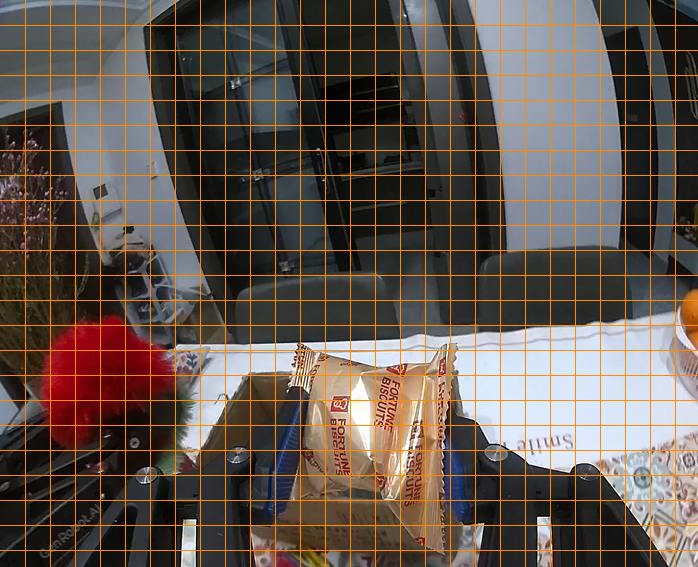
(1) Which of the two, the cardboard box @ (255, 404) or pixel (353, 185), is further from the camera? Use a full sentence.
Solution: Of the cardboard box @ (255, 404) and pixel (353, 185), the camera is farther from pixel (353, 185).
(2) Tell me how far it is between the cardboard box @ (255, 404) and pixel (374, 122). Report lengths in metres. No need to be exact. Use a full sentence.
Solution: Between the cardboard box @ (255, 404) and pixel (374, 122), the distance is 3.4 metres.
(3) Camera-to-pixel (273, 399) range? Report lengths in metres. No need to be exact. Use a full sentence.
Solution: The estimated depth of pixel (273, 399) from the camera is 0.4 metres.
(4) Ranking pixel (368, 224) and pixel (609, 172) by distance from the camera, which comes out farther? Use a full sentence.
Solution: From the camera's viewpoint, the farther of pixel (368, 224) and pixel (609, 172) is pixel (368, 224).
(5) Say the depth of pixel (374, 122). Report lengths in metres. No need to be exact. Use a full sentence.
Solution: Measured from the camera, pixel (374, 122) is 3.1 metres away.
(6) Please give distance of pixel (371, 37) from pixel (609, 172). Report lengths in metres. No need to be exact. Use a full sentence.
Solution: The segment joining pixel (371, 37) and pixel (609, 172) has a length of 2.7 metres.
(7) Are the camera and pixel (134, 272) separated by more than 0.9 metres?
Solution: Yep.
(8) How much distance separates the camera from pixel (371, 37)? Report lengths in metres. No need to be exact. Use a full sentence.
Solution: Pixel (371, 37) is at a depth of 2.6 metres.
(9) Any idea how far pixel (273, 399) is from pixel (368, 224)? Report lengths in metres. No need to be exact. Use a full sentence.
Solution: Pixel (273, 399) and pixel (368, 224) sit about 3.1 metres from each other.
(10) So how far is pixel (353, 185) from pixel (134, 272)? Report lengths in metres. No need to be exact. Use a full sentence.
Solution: Going straight from pixel (353, 185) to pixel (134, 272) covers 2.3 metres.
